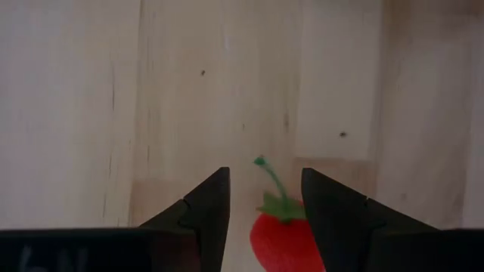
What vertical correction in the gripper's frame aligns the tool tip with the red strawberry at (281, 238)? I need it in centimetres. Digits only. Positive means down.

4.0

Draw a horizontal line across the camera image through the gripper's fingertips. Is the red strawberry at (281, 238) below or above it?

below

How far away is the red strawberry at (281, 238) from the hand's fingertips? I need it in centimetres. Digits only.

4.2

